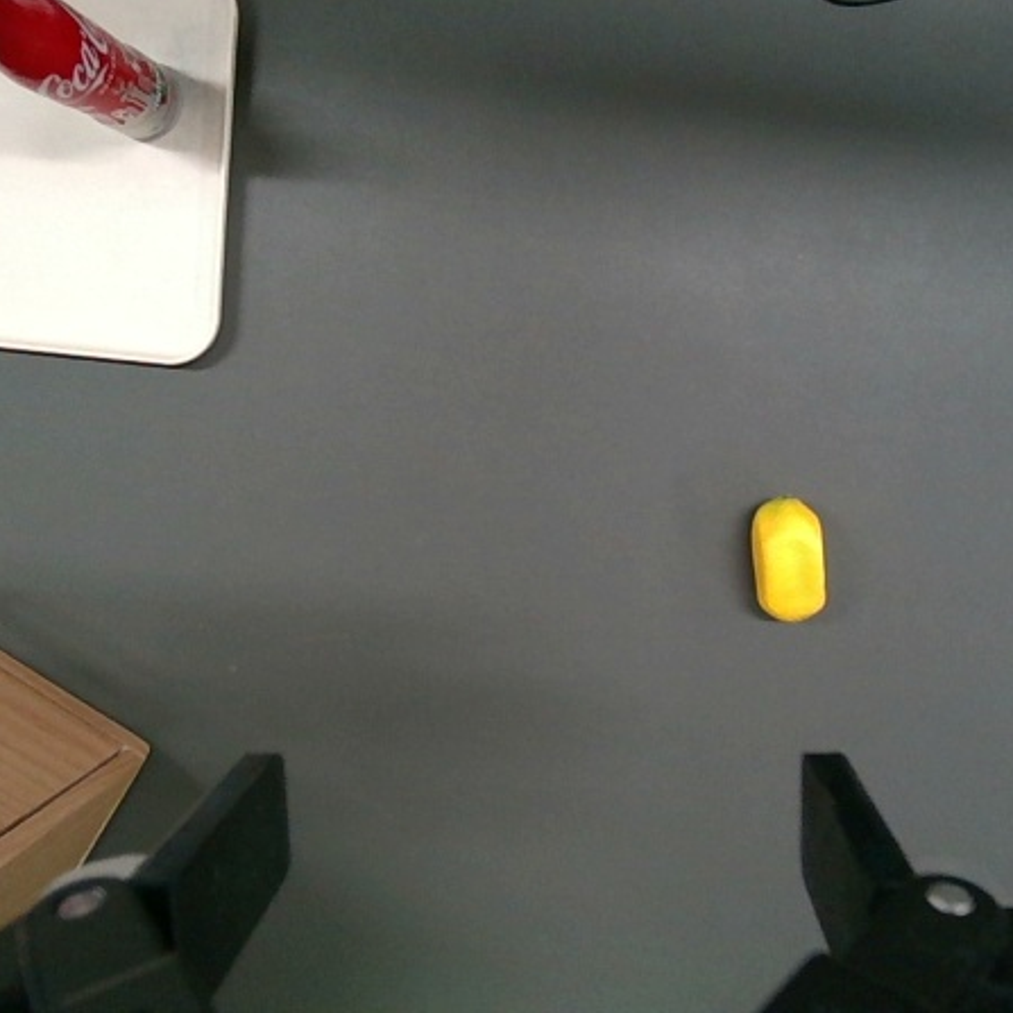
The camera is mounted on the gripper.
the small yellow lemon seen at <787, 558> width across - 4.8 centimeters.
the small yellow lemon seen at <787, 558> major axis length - 8.2 centimeters.
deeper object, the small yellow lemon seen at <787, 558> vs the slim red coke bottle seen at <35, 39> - The small yellow lemon.
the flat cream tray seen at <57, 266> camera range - 59.5 centimeters.
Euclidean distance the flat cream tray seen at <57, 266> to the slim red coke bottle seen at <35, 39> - 18.6 centimeters.
